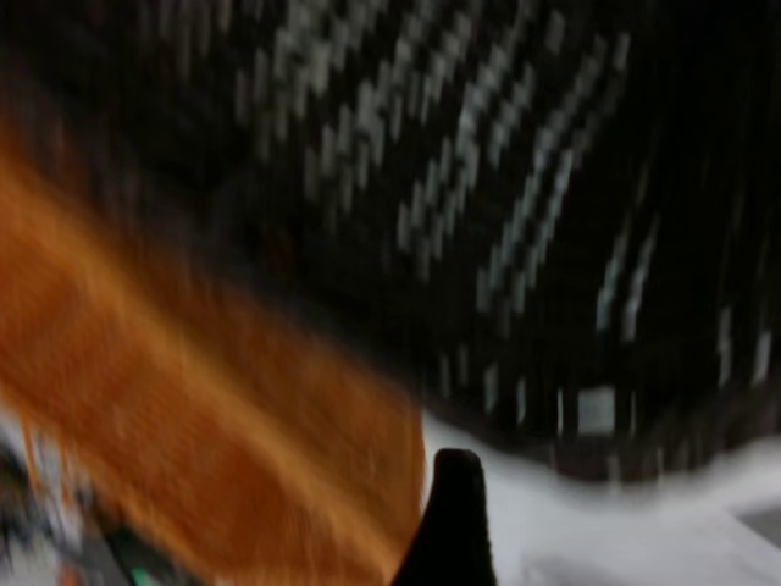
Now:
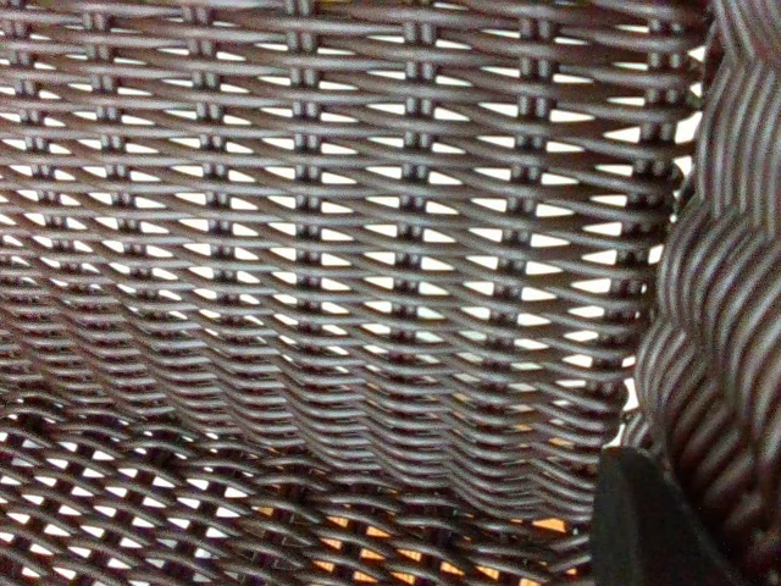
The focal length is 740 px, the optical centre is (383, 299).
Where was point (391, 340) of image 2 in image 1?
out of view
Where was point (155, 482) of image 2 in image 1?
out of view
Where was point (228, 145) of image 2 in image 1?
out of view
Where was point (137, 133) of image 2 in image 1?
out of view
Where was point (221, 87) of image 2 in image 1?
out of view
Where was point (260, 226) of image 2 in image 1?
out of view
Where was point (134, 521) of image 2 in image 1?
out of view
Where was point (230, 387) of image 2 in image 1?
out of view
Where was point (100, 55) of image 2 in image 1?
out of view
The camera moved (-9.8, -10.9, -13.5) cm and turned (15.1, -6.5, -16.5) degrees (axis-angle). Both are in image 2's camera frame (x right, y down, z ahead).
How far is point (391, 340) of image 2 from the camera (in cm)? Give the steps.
In image 1: out of view, so can't triangulate
Depth by eye ≈ 17.9 cm
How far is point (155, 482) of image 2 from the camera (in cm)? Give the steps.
In image 1: out of view, so can't triangulate
Depth by eye ≈ 22.4 cm
